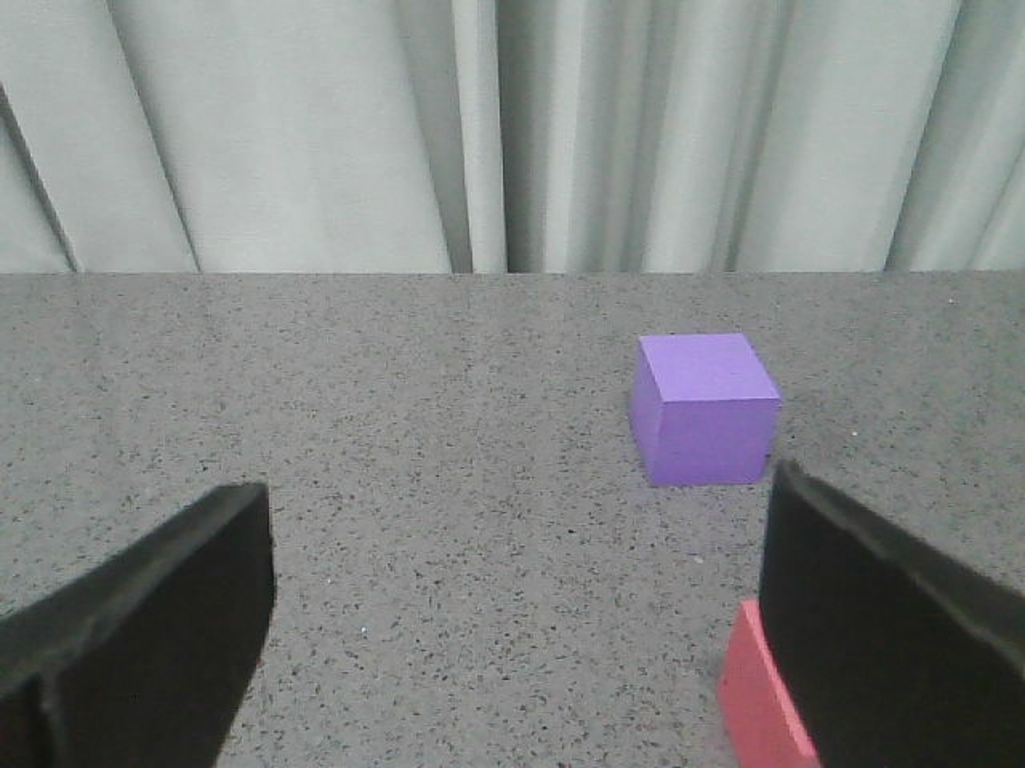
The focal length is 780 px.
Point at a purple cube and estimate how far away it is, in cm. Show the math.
Pixel: (707, 396)
Edges: (702, 335), (708, 484)
Size in pixels = √((708 - 702)² + (484 - 335)²) = 149 px
Physical size ≈ 8.2 cm
Distance = focal length · physical size / size in pixels = 780 · 8.2 / 149 = 42.9 cm
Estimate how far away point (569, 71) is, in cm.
55.7
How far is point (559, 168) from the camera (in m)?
0.599
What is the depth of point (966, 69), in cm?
56.6
